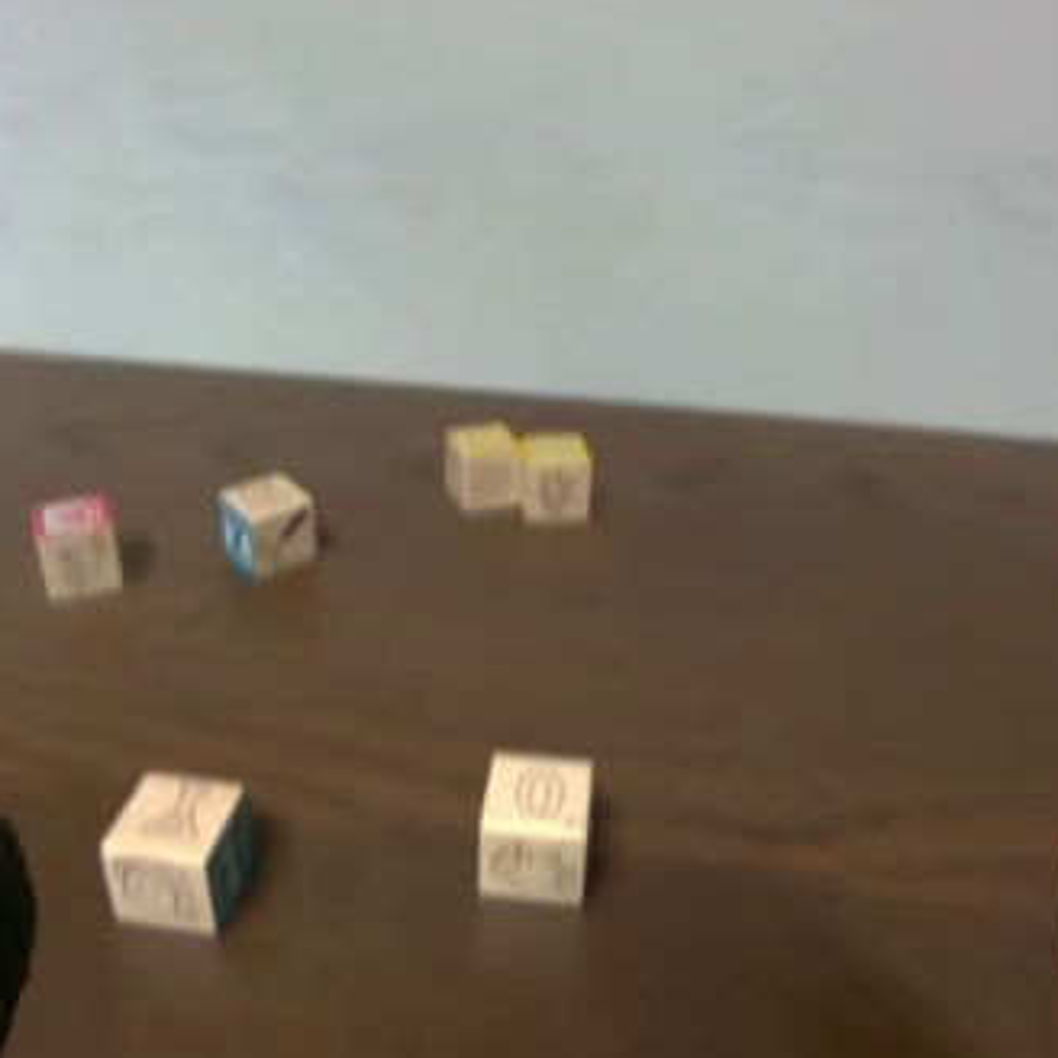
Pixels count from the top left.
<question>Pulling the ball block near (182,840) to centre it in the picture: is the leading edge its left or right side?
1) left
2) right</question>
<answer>2</answer>
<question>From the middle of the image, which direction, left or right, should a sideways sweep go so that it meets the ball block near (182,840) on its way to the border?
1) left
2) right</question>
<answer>1</answer>
